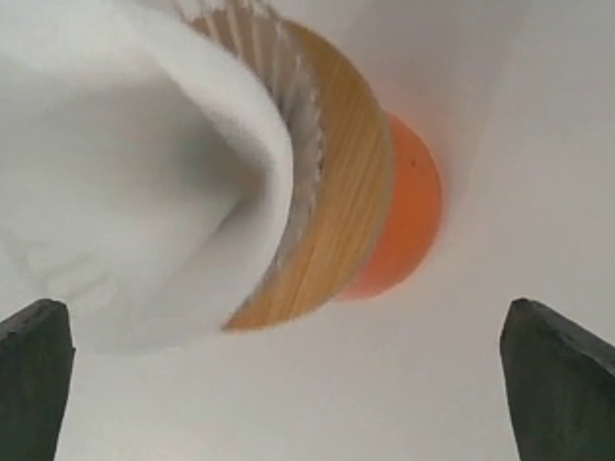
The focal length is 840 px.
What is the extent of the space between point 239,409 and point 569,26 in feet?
0.76

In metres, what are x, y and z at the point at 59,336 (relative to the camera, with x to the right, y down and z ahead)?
(-0.042, 0.018, 0.140)

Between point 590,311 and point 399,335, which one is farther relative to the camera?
point 399,335

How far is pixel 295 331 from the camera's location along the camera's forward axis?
40.1 centimetres

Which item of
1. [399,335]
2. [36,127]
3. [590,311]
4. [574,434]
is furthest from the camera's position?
[399,335]

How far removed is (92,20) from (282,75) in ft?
0.18

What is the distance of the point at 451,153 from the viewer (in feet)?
1.25

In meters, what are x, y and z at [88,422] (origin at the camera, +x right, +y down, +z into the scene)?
(-0.113, 0.099, 0.435)

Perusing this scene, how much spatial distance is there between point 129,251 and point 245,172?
5.6 centimetres

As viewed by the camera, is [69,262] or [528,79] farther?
[528,79]

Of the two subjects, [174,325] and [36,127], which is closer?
[174,325]

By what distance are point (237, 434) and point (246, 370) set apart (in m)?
0.03

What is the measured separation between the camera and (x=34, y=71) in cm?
21.9

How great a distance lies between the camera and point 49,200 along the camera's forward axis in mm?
218

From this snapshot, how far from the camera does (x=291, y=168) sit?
19.1cm

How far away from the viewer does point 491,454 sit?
0.37 metres

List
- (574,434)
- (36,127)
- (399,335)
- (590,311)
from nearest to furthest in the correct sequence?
1. (574,434)
2. (36,127)
3. (590,311)
4. (399,335)

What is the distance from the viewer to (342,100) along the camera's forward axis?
252 mm

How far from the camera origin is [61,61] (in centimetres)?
22.2

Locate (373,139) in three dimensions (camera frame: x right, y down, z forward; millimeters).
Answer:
(20, -27, 251)

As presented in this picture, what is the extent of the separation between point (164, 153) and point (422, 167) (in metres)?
0.16

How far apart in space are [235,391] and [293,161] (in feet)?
0.77

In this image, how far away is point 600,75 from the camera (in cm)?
36.1
